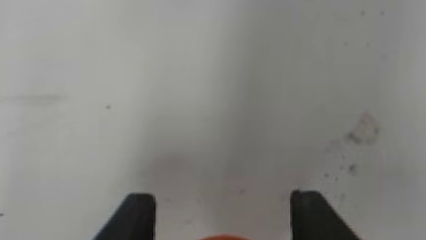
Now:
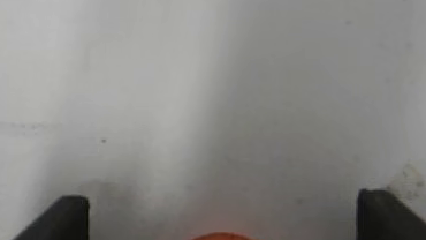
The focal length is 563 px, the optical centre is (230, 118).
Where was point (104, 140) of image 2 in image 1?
[108, 106]
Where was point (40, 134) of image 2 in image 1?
[54, 104]
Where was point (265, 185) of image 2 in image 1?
[246, 138]
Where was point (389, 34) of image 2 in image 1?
[346, 4]
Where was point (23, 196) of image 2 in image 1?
[43, 157]
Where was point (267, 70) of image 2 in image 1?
[244, 41]
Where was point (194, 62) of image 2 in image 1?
[181, 37]
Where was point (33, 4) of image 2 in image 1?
out of view
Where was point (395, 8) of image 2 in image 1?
out of view
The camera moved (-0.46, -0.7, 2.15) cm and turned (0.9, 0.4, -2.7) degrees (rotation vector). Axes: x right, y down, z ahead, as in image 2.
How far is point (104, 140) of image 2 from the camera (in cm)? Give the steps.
In image 1: (108, 106)
Lens distortion: small
With the camera's turn undone = (108, 106) rotated by (-0.9, -0.4, 2.7) degrees = (104, 109)
Shift in y = 109 - 140 = -31 px
Pixels from centre = 109 - 118 = -9 px
Depth = (focal length * move down - pixels from centre * move ahead) / shift = (563 * (-0.7) - (-9) * 2.15) / (-31) = (-394.1 - (-19.35)) / (-31) = -374.75 / (-31) = 12.1 cm
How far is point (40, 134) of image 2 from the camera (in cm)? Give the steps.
In image 1: (54, 104)
Lens distortion: small
With the camera's turn undone = (54, 104) rotated by (-0.9, -0.4, 2.7) degrees = (50, 104)
Shift in y = 104 - 134 = -30 px
Pixels from centre = 104 - 118 = -14 px
Depth = (focal length * move down - pixels from centre * move ahead) / shift = (563 * (-0.7) - (-14) * 2.15) / (-30) = (-394.1 - (-30.1)) / (-30) = -364 / (-30) = 12.1 cm
